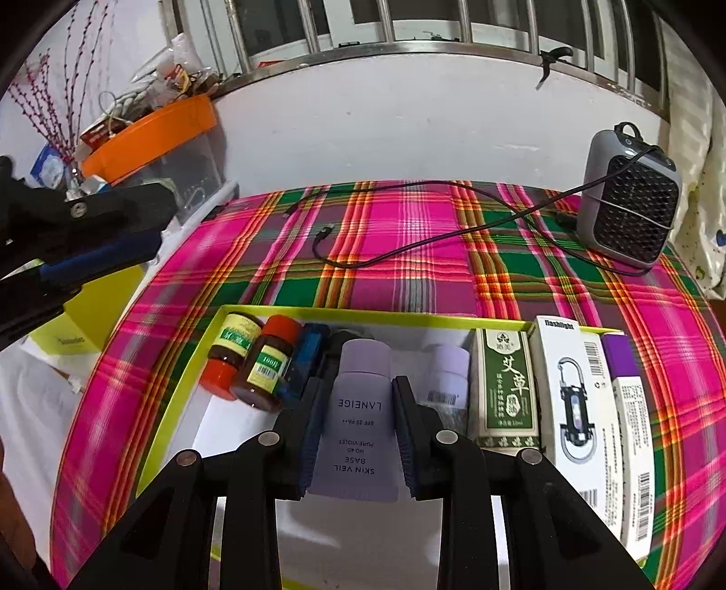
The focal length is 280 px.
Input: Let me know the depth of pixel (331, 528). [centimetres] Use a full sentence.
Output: From where the picture was taken, pixel (331, 528) is about 11.2 centimetres away.
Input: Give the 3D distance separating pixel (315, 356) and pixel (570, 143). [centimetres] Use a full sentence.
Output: Going straight from pixel (315, 356) to pixel (570, 143) covers 63.3 centimetres.
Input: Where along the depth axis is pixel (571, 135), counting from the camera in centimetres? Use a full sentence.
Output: Pixel (571, 135) has a depth from the camera of 36.3 centimetres.
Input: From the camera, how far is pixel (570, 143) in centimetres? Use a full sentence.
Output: The depth of pixel (570, 143) is 37.8 centimetres.
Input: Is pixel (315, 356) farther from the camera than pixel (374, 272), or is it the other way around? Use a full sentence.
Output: Of pixel (315, 356) and pixel (374, 272), the more remote from the camera is pixel (374, 272).
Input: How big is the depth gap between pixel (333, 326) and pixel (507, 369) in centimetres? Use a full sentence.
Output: Depth-wise, pixel (333, 326) exceeds pixel (507, 369) by 5.0 centimetres.
